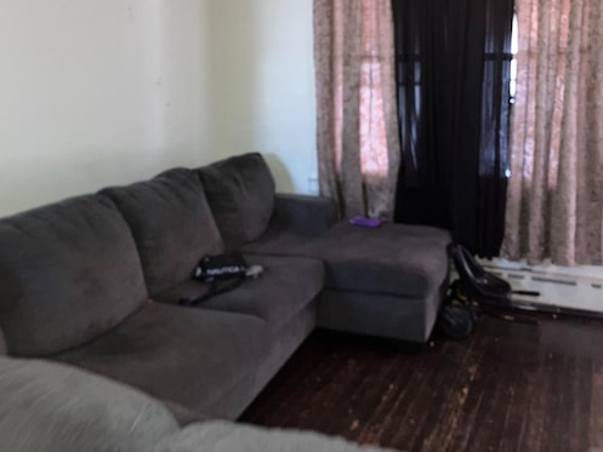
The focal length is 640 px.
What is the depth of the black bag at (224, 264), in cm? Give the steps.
Endpoints: (194, 272), (249, 266)
Actual size ≈ 25.5 cm
Apparent size = √((249 − 194)² + (272 − 266)²) = 55 px
Depth = focal length × actual size / apparent size = 640 × 25.5 / 55 = 296.7 cm
